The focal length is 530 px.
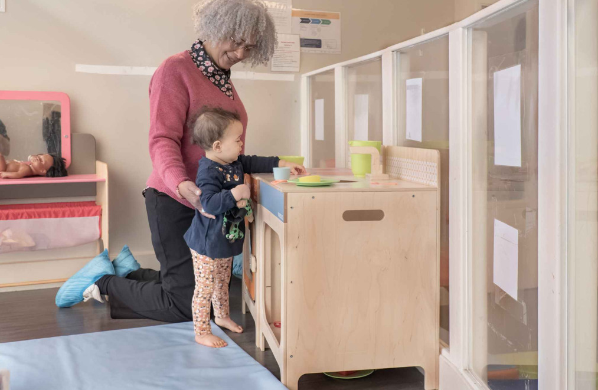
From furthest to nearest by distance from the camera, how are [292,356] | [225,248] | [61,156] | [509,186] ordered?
[61,156], [225,248], [292,356], [509,186]

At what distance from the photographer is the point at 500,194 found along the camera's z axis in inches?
51.5

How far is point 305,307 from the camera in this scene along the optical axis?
1503mm

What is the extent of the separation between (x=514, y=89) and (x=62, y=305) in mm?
2064

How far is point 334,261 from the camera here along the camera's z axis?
4.95ft

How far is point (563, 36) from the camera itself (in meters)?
1.02

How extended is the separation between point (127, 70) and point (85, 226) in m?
0.87

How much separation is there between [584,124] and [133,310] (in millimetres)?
1819

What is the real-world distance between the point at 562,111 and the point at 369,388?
99cm

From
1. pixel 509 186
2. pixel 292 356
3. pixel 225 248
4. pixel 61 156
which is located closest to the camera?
pixel 509 186

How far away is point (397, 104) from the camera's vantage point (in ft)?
6.21

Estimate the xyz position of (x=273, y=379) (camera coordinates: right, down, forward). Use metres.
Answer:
(-0.08, 0.55, 1.59)

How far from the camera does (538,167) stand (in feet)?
3.72

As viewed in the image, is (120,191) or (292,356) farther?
(120,191)

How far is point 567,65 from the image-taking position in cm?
103

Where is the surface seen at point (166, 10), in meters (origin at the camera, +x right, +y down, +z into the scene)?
(-0.72, -1.00, 2.84)

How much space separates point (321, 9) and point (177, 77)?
5.01 ft

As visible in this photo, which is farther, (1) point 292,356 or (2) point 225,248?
(2) point 225,248

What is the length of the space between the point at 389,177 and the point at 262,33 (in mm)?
700

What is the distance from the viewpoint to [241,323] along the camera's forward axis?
2196 millimetres

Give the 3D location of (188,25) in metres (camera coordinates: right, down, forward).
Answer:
(-0.61, -0.93, 2.88)

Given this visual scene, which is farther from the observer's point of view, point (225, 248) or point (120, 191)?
point (120, 191)

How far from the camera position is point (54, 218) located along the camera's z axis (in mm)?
2471
